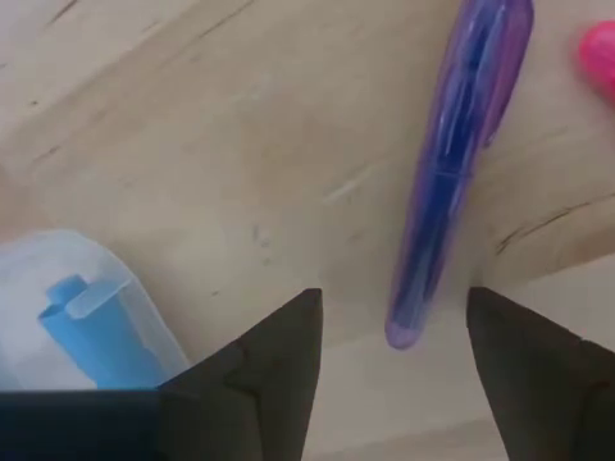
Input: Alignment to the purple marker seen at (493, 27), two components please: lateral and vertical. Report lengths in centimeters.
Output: right: 1.5 centimetres; up: 6.5 centimetres
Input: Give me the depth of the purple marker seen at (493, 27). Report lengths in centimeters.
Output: about 7.7 centimetres
